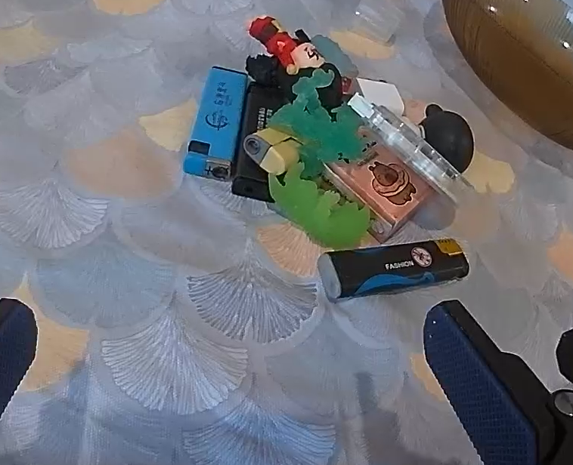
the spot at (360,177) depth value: 9.2 inches.
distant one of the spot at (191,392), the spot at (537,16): The spot at (537,16).
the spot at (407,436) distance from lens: 7.0 inches.
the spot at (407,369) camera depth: 7.8 inches.
